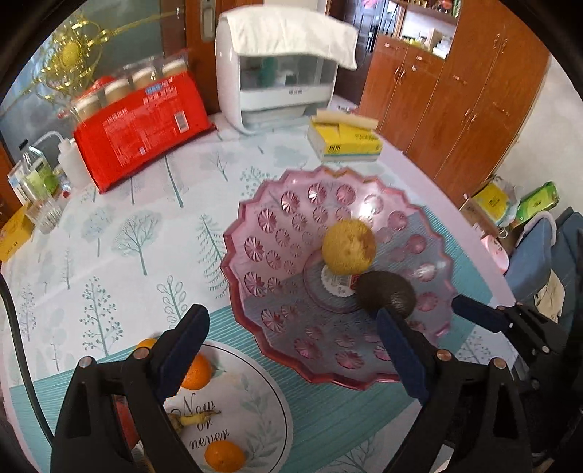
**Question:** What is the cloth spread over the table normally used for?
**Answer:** Covering and protecting the table

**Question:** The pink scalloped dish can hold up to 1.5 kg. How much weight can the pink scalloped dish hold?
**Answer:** 1.5 kg

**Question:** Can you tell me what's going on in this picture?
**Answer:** A black gripper reaches over a table with a patterned cloth, where a pink scalloped dish holds a yellowish round fruit and a dark one, with more fruit on a plate nearby.

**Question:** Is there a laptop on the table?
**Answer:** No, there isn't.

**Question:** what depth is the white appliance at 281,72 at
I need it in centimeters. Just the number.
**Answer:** 35.5

